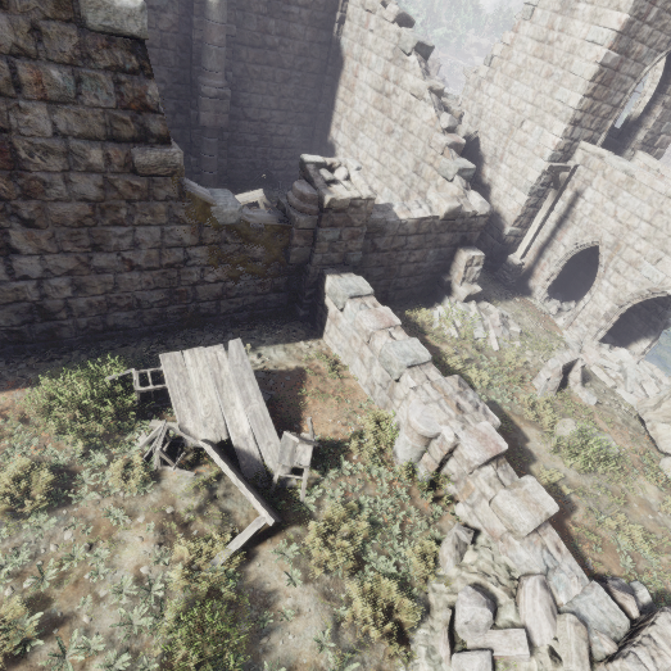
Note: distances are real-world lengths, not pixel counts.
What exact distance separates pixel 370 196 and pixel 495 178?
378 inches

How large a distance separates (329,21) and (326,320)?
12352 mm

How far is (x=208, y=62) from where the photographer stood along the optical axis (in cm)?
1429

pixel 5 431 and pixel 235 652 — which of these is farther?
pixel 5 431

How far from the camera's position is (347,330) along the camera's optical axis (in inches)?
372

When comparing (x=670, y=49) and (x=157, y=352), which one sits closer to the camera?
(x=157, y=352)

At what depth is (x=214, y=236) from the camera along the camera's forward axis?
858 centimetres

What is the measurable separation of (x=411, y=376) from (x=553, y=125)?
38.1 feet

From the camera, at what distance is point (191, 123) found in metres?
15.6

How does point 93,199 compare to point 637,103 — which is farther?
point 637,103

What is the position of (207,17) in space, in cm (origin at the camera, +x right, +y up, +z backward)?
(-395, 994, -1361)

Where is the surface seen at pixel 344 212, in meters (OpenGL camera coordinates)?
(0.23, 2.72, -9.24)

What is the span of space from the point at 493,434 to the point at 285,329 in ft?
18.7

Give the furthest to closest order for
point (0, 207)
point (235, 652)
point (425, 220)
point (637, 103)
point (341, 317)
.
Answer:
point (637, 103) > point (425, 220) > point (341, 317) > point (0, 207) > point (235, 652)

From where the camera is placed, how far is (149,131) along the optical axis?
22.5 ft

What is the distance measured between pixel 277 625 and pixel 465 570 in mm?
2874

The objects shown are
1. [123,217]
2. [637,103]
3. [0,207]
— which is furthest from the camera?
[637,103]

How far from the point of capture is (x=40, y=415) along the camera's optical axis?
7.12 m

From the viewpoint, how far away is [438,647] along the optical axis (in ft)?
17.3

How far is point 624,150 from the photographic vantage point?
15209 mm

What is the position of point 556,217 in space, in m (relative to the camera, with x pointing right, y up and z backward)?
(8.37, 4.44, -15.13)

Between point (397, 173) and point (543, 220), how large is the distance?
5.44m

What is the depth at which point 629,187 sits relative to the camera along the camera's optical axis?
1265cm
